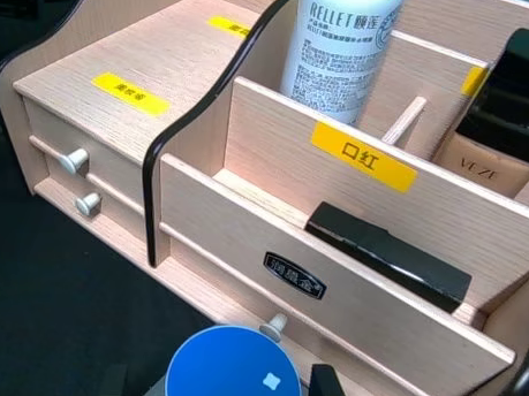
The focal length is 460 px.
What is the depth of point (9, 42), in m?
0.444
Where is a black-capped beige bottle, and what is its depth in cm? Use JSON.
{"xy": [507, 108], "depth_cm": 18.4}
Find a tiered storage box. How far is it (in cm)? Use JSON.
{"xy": [180, 85], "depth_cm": 26.0}
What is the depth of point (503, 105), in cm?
18.5
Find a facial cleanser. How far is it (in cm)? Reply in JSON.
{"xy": [346, 27], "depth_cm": 18.6}
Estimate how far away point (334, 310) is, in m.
0.194
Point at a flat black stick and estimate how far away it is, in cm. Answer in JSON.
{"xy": [386, 257], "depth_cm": 20.9}
